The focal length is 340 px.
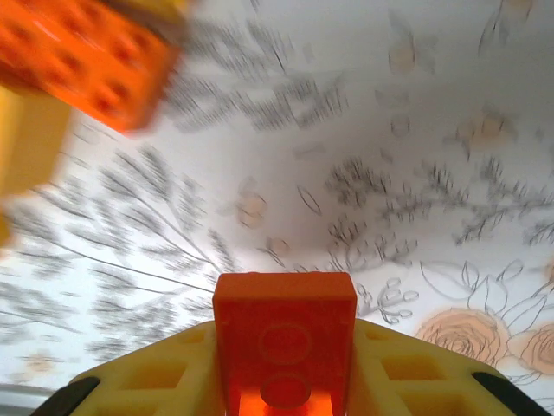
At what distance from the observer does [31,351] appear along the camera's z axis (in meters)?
0.158

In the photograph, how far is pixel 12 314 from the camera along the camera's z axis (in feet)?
0.502

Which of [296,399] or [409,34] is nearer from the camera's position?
[296,399]

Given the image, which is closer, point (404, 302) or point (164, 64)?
point (164, 64)

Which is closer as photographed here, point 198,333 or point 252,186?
point 198,333

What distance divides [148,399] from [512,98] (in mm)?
137

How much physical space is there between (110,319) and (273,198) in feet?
0.307

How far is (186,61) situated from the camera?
0.118m

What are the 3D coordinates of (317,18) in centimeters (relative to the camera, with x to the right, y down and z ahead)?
(1.3, -6.3, 11.2)

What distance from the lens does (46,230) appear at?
14.0 centimetres

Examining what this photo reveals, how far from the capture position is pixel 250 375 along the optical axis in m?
0.078

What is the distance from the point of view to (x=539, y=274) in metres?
0.132

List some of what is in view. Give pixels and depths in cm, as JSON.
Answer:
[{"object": "red-orange brick", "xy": [284, 342], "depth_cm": 7.5}]

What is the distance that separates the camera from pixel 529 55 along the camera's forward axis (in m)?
0.111

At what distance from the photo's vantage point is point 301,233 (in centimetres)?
13.4

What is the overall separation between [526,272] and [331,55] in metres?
0.113

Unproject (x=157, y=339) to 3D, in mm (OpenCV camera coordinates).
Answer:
(-55, 59, 152)

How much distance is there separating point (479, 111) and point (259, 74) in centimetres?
7.8
